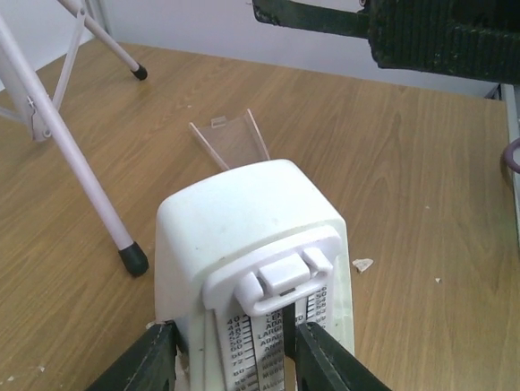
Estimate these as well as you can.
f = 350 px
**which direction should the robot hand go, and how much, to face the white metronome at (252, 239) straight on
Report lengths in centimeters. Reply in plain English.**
0.4 cm right and 3.6 cm up to line up with the white metronome.

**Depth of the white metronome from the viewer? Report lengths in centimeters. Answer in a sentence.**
It's roughly 7.3 cm from the lens.

